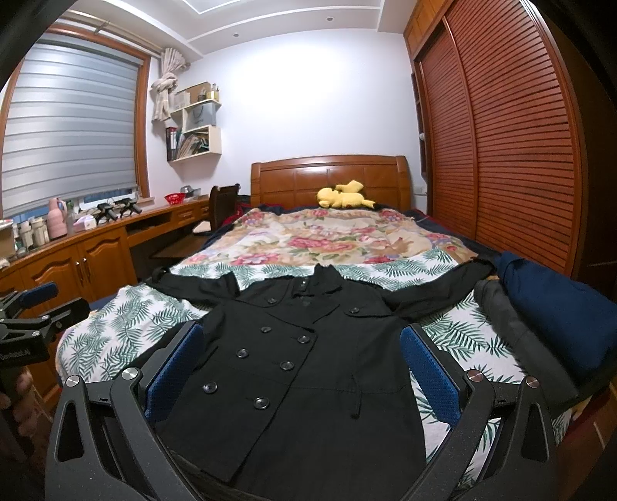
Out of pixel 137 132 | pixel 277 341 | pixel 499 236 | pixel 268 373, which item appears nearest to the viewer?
pixel 268 373

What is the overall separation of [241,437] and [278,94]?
8.209ft

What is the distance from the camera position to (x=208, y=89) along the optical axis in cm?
189.7

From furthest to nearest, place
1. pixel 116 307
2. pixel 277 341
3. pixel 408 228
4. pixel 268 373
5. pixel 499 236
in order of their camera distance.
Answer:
pixel 408 228 > pixel 499 236 > pixel 116 307 > pixel 277 341 > pixel 268 373

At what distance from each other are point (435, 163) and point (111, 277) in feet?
7.622

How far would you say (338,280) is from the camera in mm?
697

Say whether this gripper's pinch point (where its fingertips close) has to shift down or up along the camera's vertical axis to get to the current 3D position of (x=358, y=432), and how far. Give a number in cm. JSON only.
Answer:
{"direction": "down", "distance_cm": 18.9}

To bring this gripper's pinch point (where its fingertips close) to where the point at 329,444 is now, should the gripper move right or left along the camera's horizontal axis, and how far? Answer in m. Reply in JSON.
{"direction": "right", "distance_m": 0.034}

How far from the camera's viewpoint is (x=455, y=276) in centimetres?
58.2

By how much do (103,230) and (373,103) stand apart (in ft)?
7.839

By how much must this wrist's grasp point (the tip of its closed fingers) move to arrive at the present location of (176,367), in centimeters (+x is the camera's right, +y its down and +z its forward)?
(-5.1, 0.9, -5.0)

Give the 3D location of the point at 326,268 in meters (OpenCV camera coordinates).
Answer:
(0.086, 0.042, 0.792)

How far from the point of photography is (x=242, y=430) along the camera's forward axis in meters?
0.246

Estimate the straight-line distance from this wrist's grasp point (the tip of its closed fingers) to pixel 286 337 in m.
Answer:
0.373

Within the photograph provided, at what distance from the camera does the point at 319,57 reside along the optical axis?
1762 mm

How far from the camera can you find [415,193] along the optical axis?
204.2 centimetres

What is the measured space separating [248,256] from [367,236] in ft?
2.065

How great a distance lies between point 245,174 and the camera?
2.243 meters

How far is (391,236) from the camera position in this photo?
1.180m

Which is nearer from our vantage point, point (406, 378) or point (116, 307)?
point (406, 378)

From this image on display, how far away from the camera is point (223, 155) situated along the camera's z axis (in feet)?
7.253

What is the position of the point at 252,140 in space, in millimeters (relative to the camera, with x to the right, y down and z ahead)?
(-481, -1142, 2128)

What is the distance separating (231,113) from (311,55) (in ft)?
3.394

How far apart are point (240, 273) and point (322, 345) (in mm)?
529

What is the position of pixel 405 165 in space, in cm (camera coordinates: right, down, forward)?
(97.7, -84.1, 194.2)

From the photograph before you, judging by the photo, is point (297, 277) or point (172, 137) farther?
point (172, 137)
